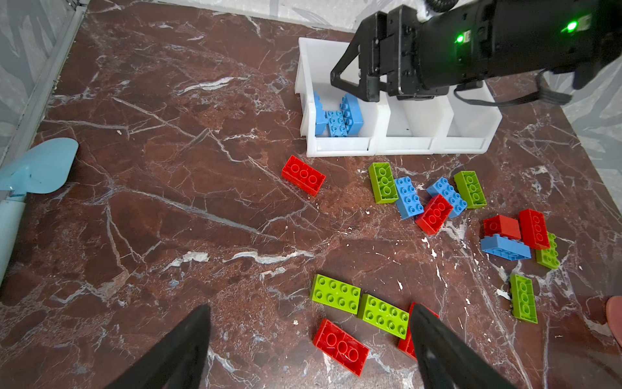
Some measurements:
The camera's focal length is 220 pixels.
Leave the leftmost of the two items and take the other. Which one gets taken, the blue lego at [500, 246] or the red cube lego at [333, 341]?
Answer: the blue lego
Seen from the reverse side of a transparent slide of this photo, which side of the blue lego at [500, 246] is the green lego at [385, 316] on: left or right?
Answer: right
